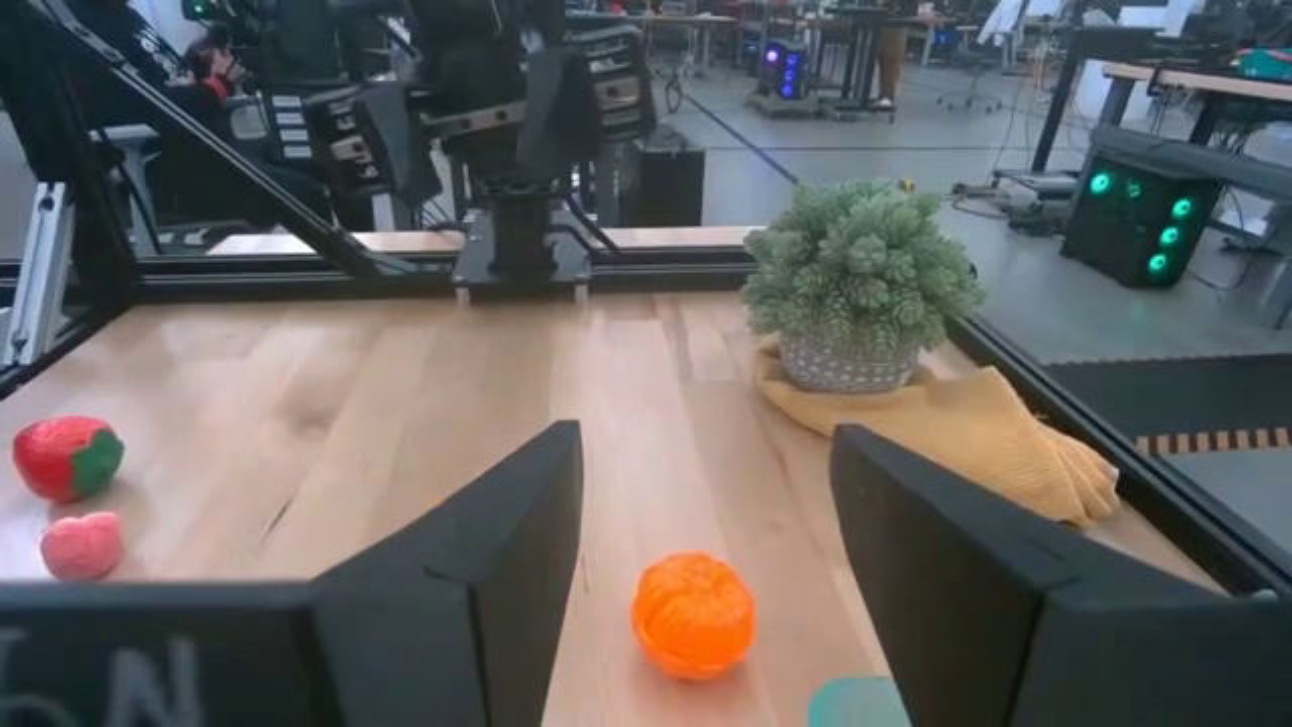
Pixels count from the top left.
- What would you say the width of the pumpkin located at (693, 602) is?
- roughly 50 millimeters
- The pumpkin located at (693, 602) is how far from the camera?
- 267 millimeters or so.
